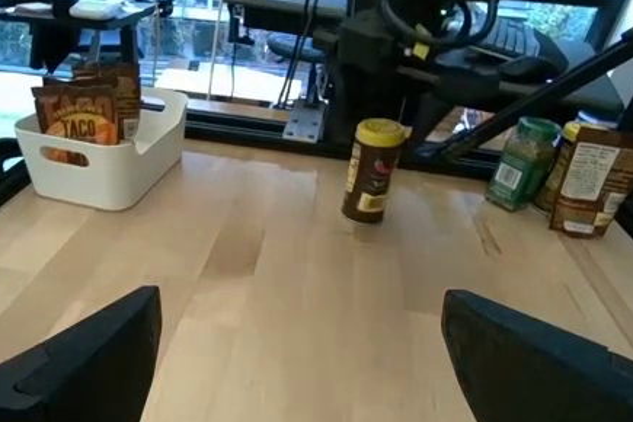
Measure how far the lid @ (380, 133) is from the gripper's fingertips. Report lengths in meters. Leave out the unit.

0.387

